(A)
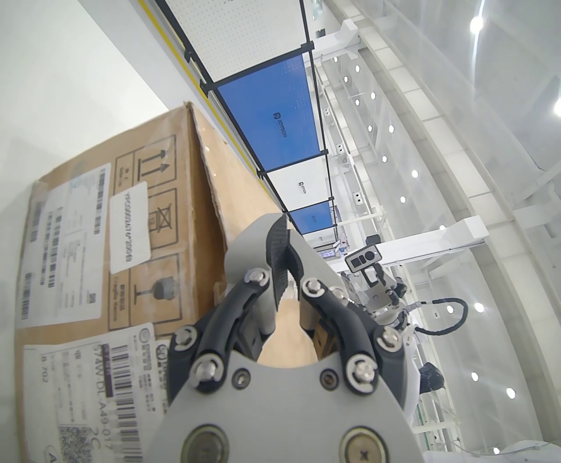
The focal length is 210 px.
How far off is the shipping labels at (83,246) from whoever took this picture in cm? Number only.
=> 12.2
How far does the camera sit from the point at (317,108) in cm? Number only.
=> 248.0
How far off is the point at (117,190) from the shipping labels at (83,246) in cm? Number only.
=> 4.0
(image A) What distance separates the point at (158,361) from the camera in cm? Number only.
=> 9.3
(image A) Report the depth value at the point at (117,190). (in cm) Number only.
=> 12.6
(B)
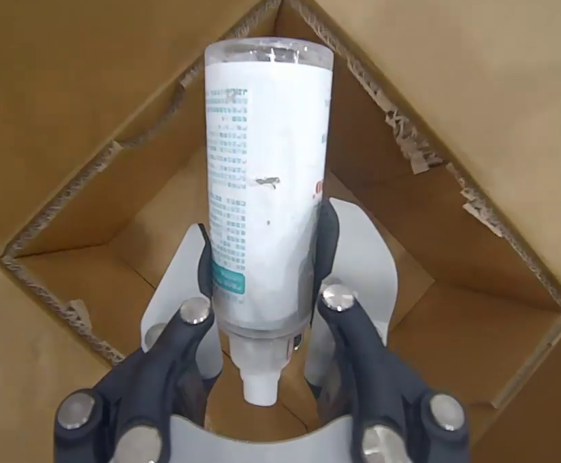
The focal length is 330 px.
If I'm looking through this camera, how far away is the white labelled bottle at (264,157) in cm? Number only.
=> 9.9
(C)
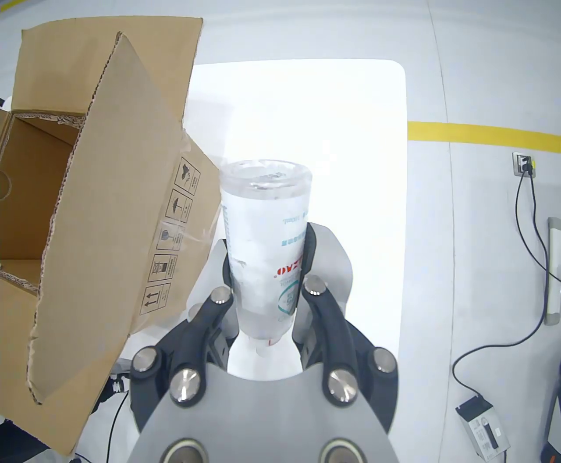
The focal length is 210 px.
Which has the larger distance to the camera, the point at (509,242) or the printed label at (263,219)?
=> point at (509,242)
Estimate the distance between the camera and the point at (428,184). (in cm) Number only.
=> 95.9
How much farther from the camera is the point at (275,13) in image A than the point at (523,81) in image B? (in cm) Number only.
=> 140.1
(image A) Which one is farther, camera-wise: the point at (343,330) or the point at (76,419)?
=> point at (76,419)
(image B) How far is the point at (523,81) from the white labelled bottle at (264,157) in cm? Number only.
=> 21.4
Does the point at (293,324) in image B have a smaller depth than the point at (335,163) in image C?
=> yes
